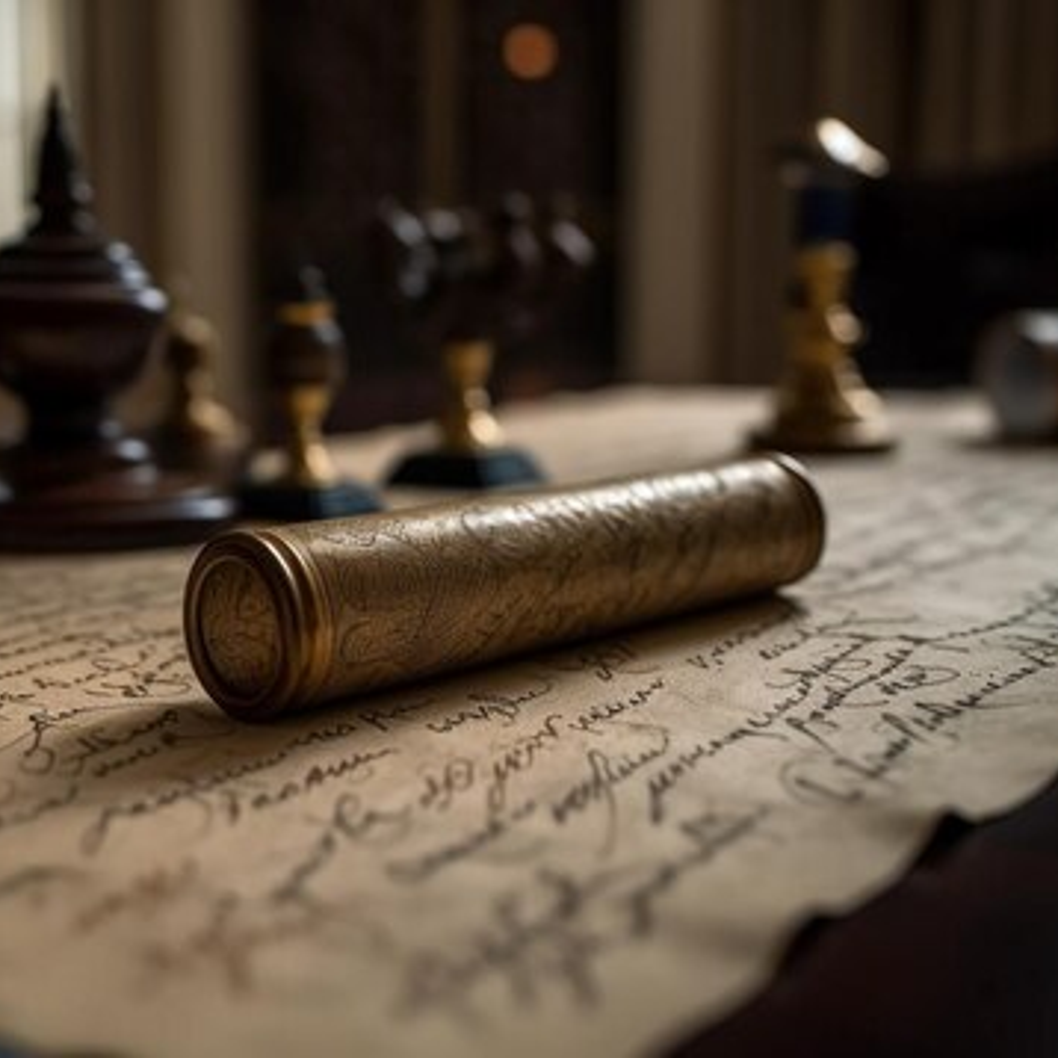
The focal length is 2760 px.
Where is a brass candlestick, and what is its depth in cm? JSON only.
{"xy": [823, 305], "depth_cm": 128.5}
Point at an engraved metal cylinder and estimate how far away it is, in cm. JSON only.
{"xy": [486, 580], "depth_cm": 73.1}
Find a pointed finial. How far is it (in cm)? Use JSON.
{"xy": [60, 178], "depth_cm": 96.9}
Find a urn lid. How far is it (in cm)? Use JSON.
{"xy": [63, 240], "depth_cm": 96.2}
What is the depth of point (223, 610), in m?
0.707
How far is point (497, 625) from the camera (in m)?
0.736
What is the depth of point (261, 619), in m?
0.698
